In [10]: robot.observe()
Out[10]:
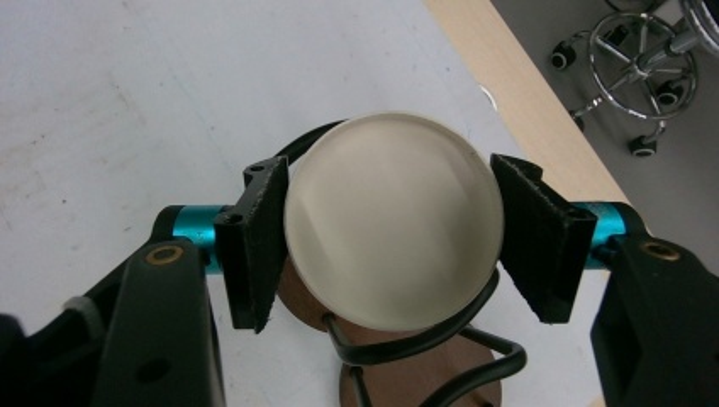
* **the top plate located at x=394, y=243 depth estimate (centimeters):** 9.5
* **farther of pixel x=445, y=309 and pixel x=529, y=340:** pixel x=529, y=340
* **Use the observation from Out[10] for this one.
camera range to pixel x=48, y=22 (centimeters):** 26.2
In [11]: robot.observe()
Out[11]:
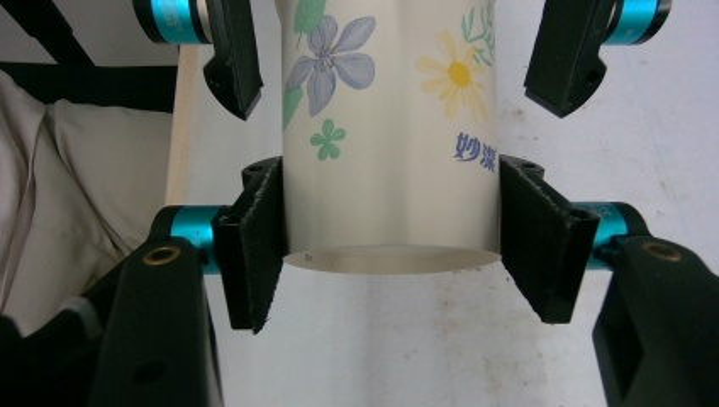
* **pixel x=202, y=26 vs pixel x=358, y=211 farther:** pixel x=202, y=26
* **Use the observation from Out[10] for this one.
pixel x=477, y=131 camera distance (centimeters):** 28.8
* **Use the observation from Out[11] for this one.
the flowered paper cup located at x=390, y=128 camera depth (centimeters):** 7.0
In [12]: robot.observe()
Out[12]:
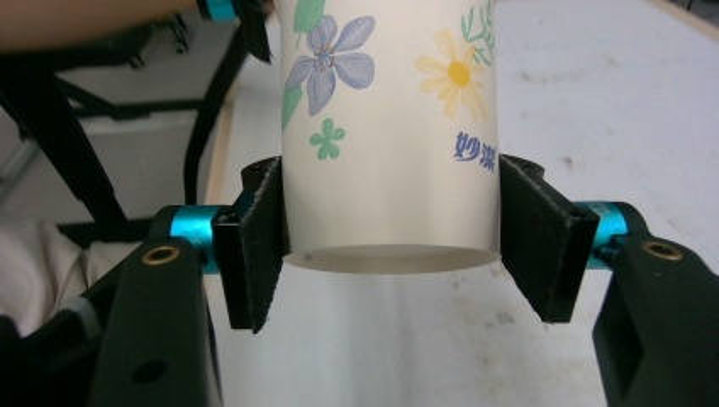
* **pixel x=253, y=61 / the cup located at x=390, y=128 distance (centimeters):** 37.5
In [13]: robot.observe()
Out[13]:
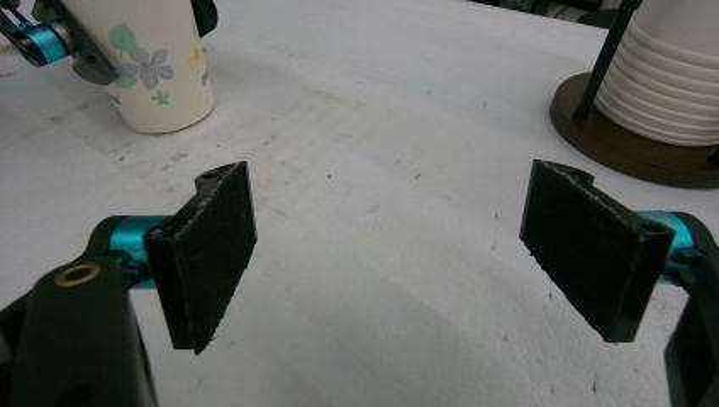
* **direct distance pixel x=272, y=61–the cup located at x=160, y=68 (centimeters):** 10.8
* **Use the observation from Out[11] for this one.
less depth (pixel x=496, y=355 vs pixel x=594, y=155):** pixel x=496, y=355
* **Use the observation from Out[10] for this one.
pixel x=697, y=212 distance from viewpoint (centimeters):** 111.5
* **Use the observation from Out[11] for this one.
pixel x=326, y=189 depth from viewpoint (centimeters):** 7.2
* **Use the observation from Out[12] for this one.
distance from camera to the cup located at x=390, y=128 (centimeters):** 6.9
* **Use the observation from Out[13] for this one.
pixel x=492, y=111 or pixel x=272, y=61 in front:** pixel x=492, y=111
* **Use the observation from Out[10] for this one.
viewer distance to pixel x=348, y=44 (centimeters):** 28.9
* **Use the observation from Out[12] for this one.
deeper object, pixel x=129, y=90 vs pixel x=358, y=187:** pixel x=129, y=90
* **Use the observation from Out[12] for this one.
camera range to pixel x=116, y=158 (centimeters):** 127.9
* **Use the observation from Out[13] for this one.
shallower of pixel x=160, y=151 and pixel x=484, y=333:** pixel x=484, y=333
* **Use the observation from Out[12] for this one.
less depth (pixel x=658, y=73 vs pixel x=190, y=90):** pixel x=658, y=73
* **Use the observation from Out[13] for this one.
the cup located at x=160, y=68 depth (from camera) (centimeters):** 18.8
